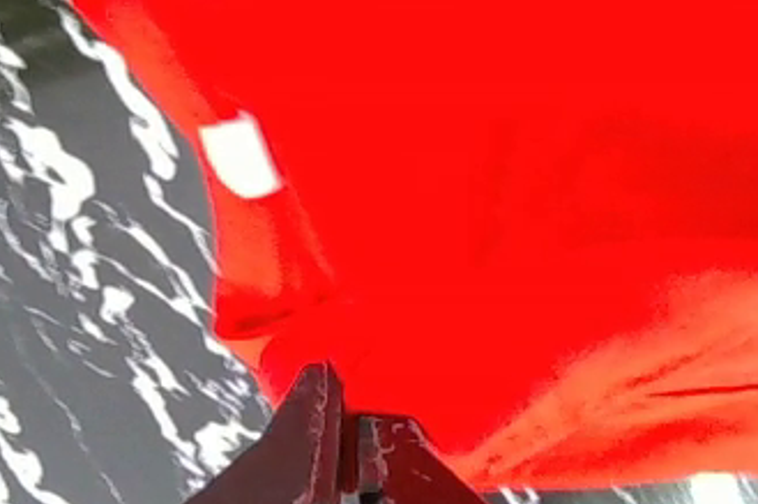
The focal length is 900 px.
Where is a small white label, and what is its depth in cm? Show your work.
Pixel: (240, 153)
Edge pixels: (223, 122), (256, 196)
Apparent size = sqrt((256 - 223)^2 + (196 - 122)^2) = 81 px
Real size ≈ 2.7 cm
Distance = focal length * real size / apparent size = 900 * 2.7 / 81 = 30.0 cm
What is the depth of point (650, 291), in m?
0.27
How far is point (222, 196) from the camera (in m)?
0.32
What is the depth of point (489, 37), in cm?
25.9
